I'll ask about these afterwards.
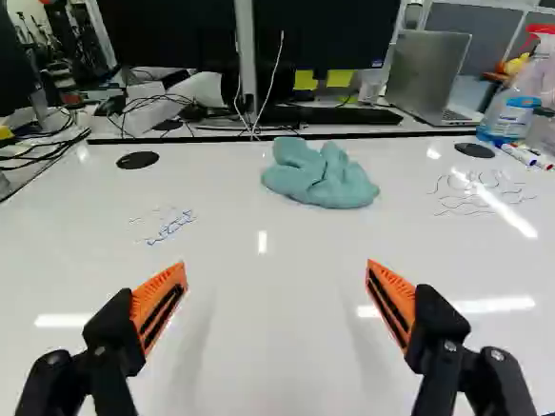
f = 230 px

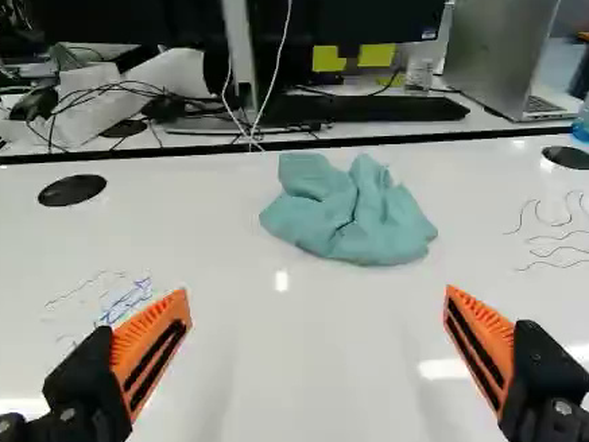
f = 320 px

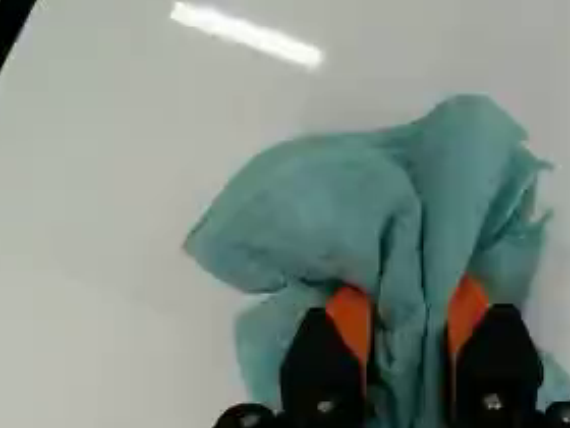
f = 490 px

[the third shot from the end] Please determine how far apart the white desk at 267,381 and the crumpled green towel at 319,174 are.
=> Approximately 0.323 m.
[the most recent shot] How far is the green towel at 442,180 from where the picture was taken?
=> Roughly 0.153 m.
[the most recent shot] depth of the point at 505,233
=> I'd estimate 0.162 m.
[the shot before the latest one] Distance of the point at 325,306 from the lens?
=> Looks like 0.314 m.
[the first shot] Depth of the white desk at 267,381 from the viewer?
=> It's about 0.190 m away.
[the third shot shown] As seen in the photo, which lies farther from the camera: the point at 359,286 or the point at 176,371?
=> I'd go with the point at 176,371.
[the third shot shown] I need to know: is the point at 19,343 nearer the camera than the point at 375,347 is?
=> No.
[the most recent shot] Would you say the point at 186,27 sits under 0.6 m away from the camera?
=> Yes.
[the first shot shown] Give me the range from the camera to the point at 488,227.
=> 0.357 m or so.
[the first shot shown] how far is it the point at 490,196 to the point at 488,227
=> I get 0.106 m.
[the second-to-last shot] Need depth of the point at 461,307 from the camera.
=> It's 0.152 m away.
